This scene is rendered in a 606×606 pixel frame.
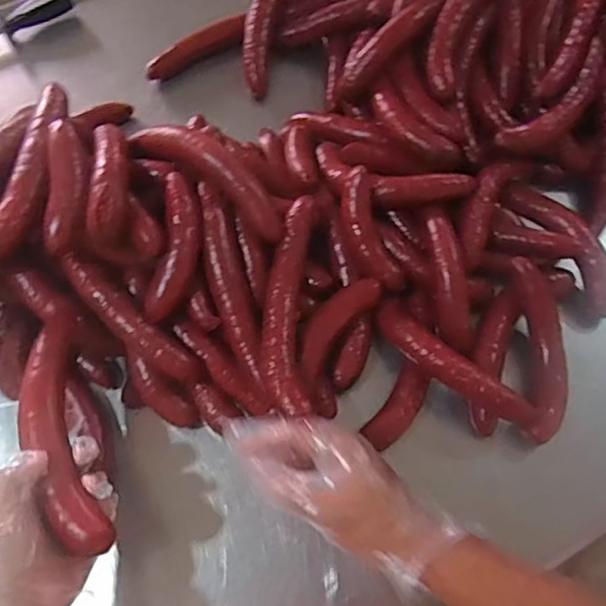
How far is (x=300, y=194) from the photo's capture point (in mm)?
710

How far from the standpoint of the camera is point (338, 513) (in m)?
0.451

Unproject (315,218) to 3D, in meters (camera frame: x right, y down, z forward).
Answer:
(0.015, -0.103, 0.698)

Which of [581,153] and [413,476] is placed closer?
[413,476]

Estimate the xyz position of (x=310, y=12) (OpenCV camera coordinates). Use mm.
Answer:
(12, -447, 881)

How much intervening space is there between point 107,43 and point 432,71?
0.510 meters

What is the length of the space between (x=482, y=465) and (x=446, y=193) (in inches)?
12.87

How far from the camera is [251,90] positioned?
34.39 inches

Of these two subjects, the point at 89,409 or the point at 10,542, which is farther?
the point at 89,409

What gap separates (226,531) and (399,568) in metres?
0.260

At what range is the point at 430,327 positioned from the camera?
2.210ft

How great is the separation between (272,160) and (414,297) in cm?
27.2

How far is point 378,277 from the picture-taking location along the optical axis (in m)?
0.680

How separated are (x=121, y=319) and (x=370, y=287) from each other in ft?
0.927

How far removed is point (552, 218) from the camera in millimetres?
729

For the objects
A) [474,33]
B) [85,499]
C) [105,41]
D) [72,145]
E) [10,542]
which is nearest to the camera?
[10,542]

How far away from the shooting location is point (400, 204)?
716 mm

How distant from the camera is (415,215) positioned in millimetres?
712

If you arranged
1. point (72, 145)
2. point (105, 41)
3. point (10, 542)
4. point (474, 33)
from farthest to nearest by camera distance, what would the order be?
1. point (105, 41)
2. point (474, 33)
3. point (72, 145)
4. point (10, 542)

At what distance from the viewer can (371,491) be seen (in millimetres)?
462

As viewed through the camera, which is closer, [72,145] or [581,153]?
[72,145]

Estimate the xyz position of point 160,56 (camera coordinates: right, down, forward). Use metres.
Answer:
(-0.214, -0.369, 0.857)

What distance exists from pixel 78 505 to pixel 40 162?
1.178 ft
